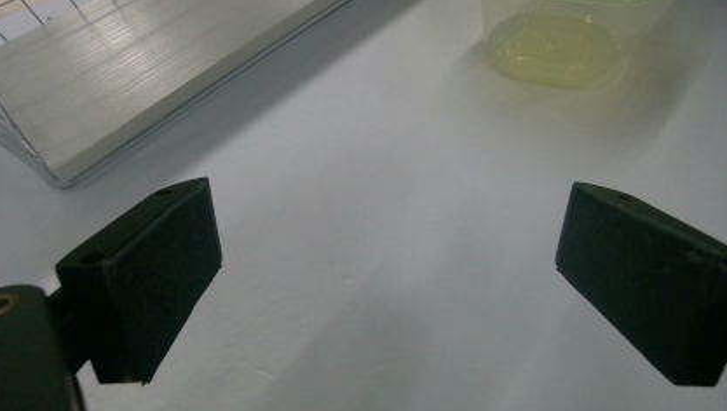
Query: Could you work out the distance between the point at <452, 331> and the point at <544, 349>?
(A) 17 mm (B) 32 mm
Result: (B)
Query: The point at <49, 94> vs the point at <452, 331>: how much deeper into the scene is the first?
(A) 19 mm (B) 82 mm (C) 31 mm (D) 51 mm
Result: (B)
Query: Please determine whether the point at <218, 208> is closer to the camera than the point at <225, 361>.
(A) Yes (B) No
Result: (B)
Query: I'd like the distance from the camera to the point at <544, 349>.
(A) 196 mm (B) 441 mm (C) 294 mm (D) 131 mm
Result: (D)
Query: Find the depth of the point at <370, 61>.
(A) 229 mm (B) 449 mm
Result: (A)
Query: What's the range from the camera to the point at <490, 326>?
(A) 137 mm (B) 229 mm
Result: (A)
